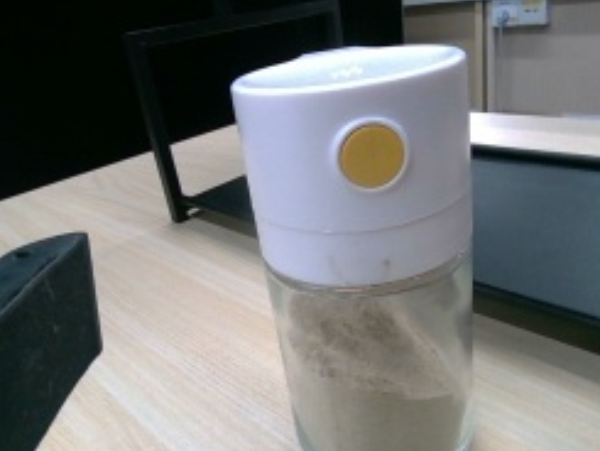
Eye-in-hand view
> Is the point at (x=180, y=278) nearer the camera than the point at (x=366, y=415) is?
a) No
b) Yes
a
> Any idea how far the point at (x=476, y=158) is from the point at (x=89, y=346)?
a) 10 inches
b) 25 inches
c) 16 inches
c
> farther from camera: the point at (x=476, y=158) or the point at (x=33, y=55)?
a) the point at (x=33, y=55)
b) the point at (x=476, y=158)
a
